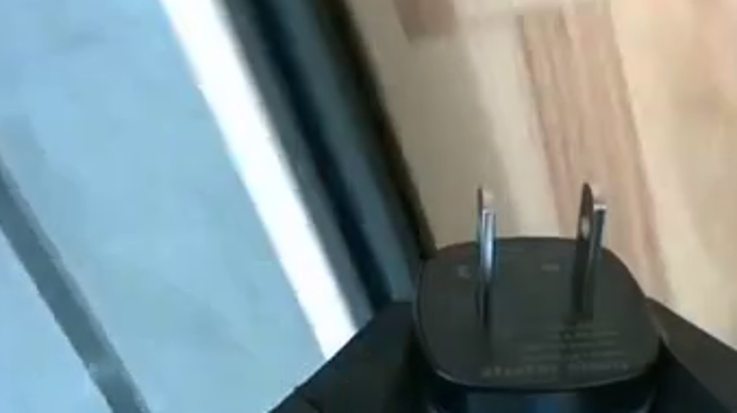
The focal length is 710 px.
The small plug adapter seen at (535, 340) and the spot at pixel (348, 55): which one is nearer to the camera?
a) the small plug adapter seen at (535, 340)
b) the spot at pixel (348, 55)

a

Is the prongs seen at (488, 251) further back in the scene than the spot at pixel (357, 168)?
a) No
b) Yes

a

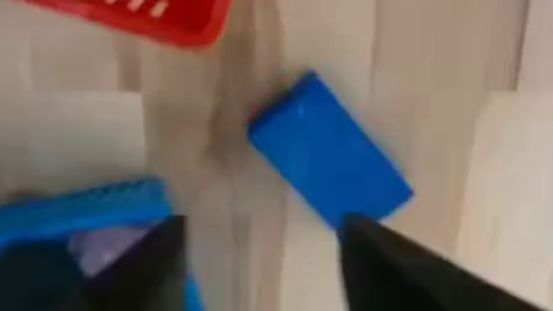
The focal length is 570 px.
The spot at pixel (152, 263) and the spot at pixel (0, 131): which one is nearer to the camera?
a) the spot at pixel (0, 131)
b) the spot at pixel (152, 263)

b

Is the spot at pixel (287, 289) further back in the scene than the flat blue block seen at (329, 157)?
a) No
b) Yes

b

